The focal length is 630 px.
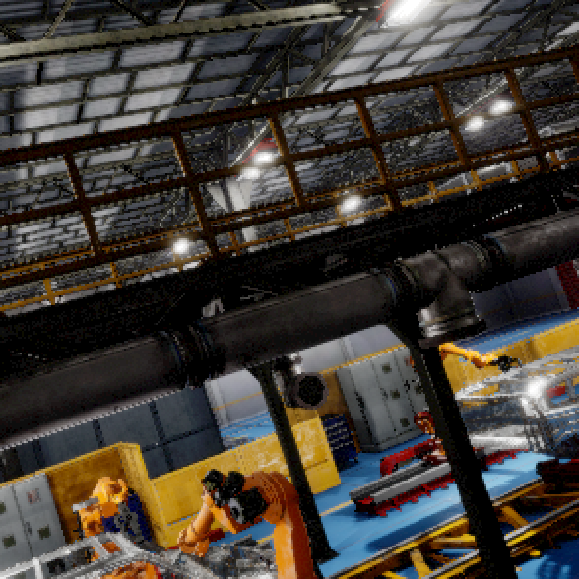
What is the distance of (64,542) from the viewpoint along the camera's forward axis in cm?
1224

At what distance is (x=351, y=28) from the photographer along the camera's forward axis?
1158 cm

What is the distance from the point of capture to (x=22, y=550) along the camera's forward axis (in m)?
11.9

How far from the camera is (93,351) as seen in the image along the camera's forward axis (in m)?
4.56

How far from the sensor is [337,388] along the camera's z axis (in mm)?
16565

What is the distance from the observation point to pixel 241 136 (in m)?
18.1

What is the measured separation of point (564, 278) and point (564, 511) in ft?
104

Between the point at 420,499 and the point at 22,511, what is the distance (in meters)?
7.76

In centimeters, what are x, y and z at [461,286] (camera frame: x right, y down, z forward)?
(147, 0, 591)

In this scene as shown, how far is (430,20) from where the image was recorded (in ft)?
50.0

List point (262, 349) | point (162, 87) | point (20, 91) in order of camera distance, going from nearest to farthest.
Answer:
point (262, 349), point (20, 91), point (162, 87)

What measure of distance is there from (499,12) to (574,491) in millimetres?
11533

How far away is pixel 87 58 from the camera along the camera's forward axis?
1101cm

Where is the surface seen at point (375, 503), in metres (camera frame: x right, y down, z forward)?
(1.35, 3.62, 10.77)

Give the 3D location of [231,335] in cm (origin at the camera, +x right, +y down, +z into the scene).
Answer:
(-48, 37, 487)

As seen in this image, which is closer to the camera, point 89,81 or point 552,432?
point 552,432

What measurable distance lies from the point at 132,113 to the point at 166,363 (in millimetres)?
10498

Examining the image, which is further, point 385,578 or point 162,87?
point 162,87

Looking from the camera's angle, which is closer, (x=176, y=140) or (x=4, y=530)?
(x=176, y=140)

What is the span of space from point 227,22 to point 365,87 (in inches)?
156

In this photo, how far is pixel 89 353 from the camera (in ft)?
14.8

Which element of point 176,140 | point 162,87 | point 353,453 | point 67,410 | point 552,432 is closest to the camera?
point 67,410

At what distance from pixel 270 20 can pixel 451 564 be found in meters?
7.97
